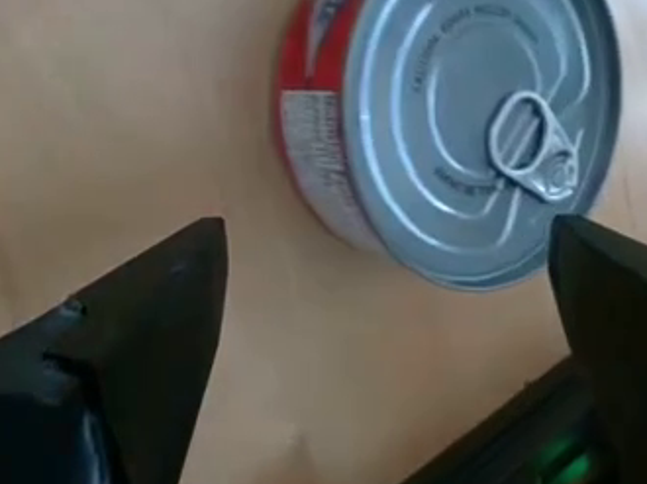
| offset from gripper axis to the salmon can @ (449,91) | 2 cm to the right, then 2 cm up |
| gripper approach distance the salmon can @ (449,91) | 4 cm |
